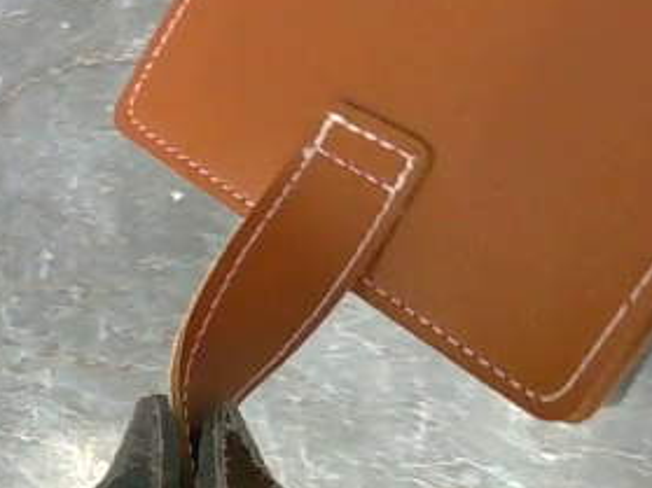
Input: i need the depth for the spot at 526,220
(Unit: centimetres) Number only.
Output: 15.0
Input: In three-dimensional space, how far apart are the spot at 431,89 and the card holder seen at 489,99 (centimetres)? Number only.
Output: 1.0
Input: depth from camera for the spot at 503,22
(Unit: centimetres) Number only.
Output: 15.5
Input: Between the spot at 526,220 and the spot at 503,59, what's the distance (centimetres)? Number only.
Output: 2.6
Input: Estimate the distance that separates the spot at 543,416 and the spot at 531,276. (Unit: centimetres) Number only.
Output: 2.2
